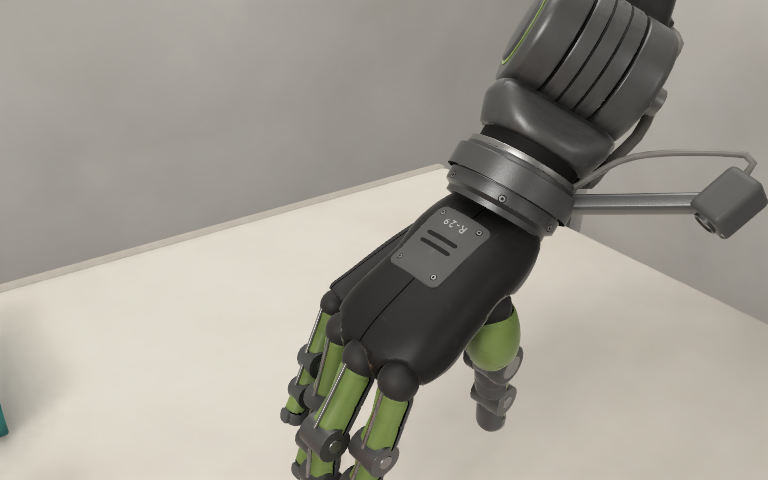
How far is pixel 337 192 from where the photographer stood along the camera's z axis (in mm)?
836

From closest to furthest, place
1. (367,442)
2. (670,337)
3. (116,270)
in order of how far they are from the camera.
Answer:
(367,442), (670,337), (116,270)

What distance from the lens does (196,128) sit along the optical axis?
1.124 m

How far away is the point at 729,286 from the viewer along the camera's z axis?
1387mm

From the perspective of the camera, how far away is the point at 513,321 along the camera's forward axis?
0.329m

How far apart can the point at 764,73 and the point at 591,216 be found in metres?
0.494

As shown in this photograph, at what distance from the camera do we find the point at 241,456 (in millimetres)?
464

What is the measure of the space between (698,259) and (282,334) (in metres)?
1.110

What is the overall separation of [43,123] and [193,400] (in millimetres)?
642

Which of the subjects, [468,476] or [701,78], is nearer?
[468,476]

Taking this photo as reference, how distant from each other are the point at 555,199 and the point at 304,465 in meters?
0.172

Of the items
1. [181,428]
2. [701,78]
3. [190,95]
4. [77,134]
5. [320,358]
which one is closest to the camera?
[320,358]

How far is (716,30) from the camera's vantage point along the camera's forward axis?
1272 mm

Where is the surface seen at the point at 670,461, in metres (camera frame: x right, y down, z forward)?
(0.192, 0.149, 0.471)

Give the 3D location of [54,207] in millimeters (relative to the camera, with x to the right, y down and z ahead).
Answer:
(-486, -48, 1036)

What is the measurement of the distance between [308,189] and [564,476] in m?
0.926

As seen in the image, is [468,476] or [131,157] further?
[131,157]

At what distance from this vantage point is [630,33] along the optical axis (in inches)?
12.42

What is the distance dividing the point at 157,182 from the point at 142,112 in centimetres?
11.7

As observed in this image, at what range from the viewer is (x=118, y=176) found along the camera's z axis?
107.6cm

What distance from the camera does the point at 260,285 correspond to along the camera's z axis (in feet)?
2.132

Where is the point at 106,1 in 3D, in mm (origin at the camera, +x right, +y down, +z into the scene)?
(-382, -329, 967)

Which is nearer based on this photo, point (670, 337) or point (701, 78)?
point (670, 337)
